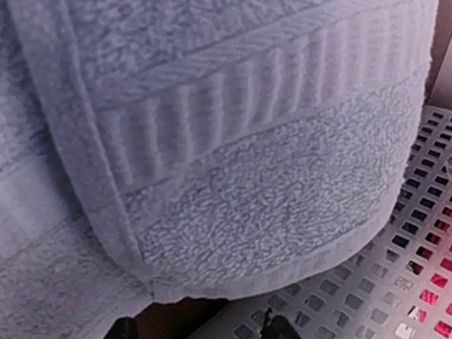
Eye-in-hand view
Would pulling the basket @ (401,319) to the left bring it closer to the centre of the photo?
A: no
B: yes
B
Which image half, left or right, should the arm drop a lid in so it is on the other side from the part of the towel @ (115,63)?
A: right
B: left
A
If x were measured rightward from the left edge, which of the towel @ (115,63) and the image centre would have the higher x, the object or the centre?
A: the centre
B: the object
A
